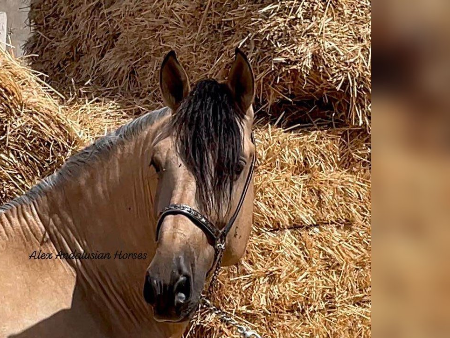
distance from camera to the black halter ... 1.85 metres
